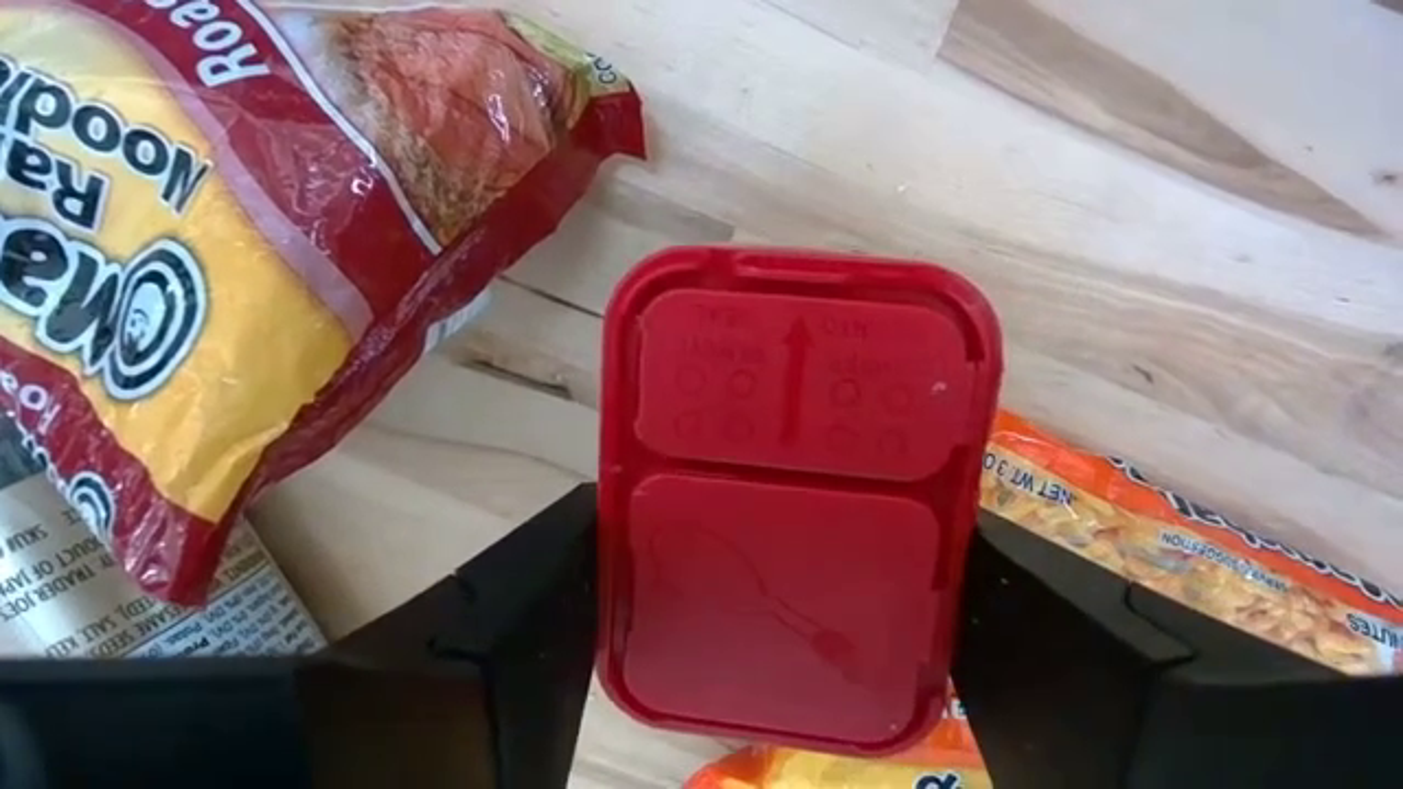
- required jaw opening for the small red box: 5 centimeters
- more distant: the orange packet or the small red box: the orange packet
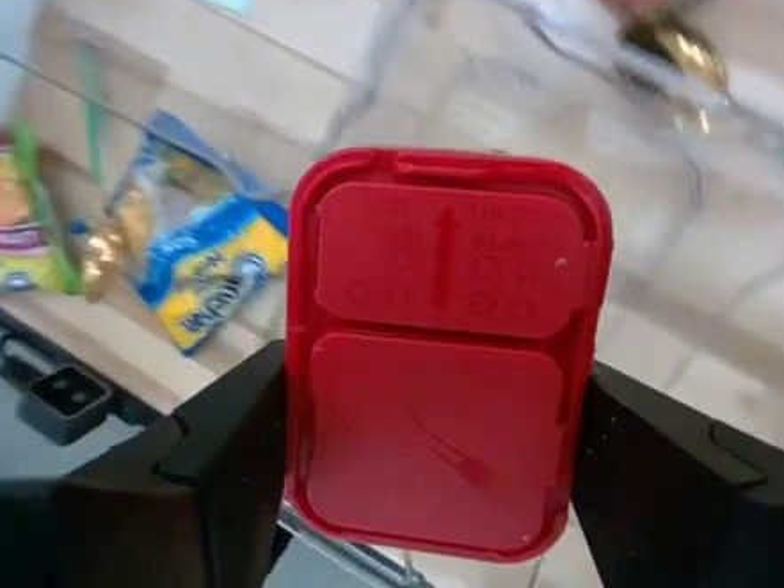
- required jaw opening for the flat red packet: 5 centimeters
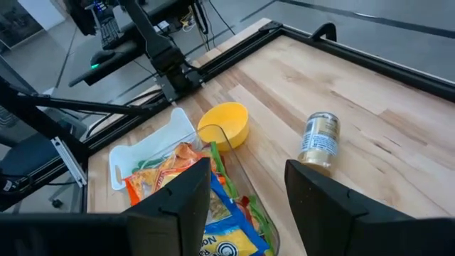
- required jaw opening for the can: 5 centimeters
